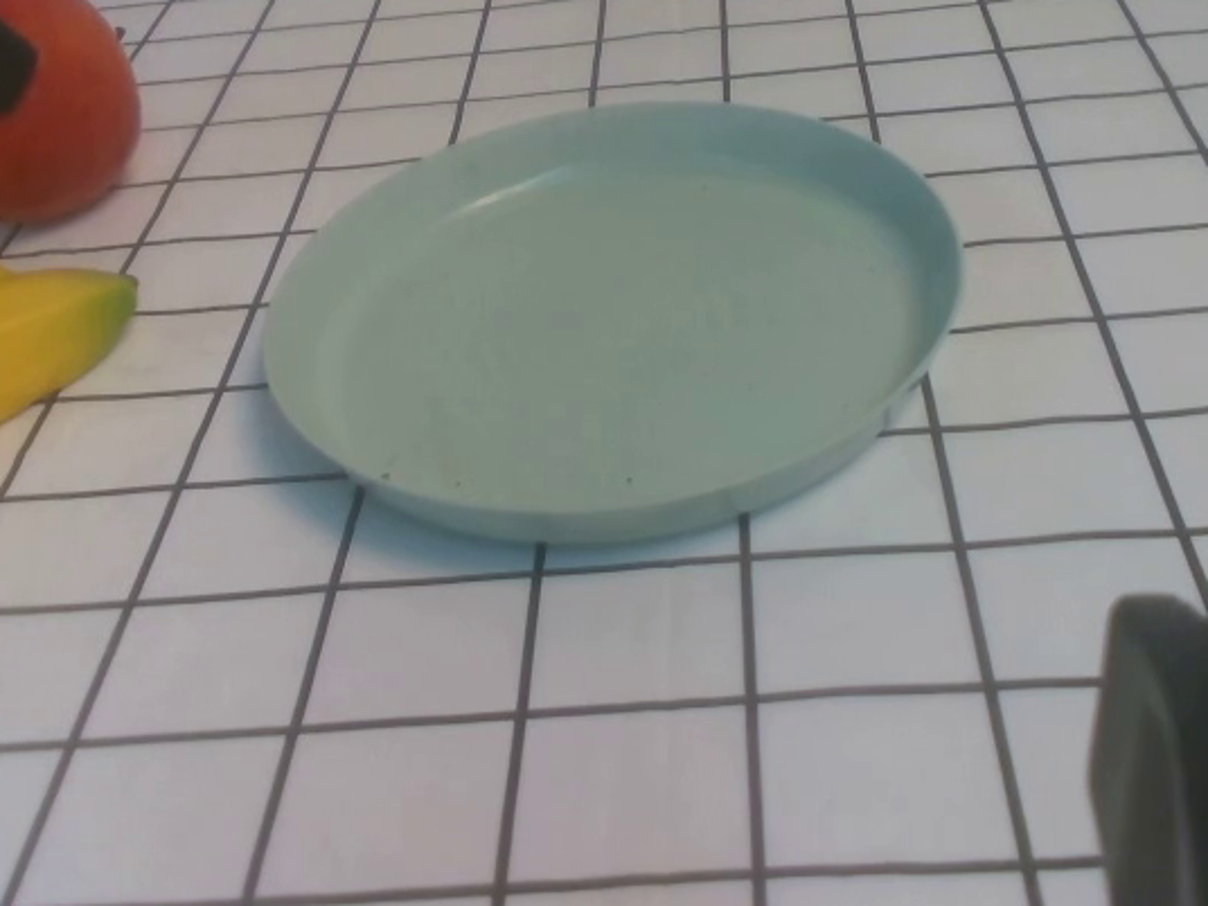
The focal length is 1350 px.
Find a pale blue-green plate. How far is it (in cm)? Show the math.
Position in the image: (611, 318)
Opposite edges: (263, 360), (958, 291)
Span in the image = √((958 - 263)² + (360 - 291)²) = 698 px
True span ≈ 18.1 cm
Depth = focal length · true span / span in the image = 1350 · 18.1 / 698 = 35.0 cm
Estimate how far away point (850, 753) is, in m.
0.268
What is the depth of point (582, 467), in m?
0.334
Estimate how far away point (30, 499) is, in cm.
35.0
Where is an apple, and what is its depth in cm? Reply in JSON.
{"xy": [50, 93], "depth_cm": 42.8}
